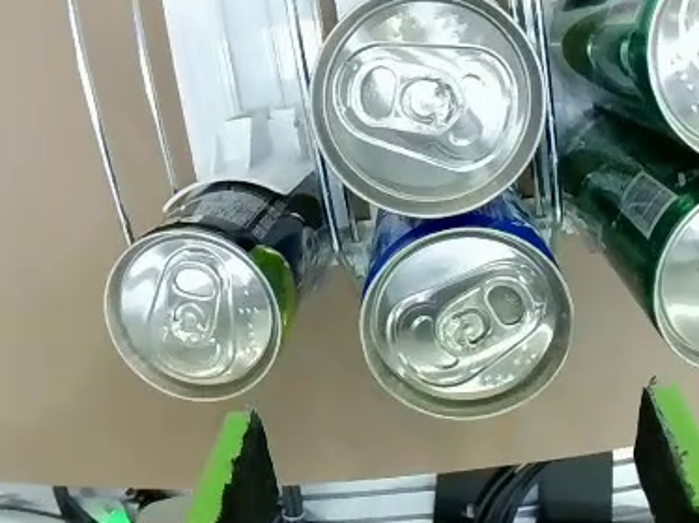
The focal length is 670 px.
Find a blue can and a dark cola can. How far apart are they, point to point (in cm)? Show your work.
Blue can: pixel (466, 316), depth ≈ 16.1 cm
Dark cola can: pixel (191, 316), depth ≈ 17.9 cm
Offset in the image plane ≈ 7.4 cm
Depth offset = 17.9 - 16.1 = 1.8 cm
Total distance = √(offset in the image plane² + depth offset²) = √(7.4² + 1.8²) = 7.6 cm
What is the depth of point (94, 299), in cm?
31.9
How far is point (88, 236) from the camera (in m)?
0.308
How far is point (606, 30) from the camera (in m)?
0.176
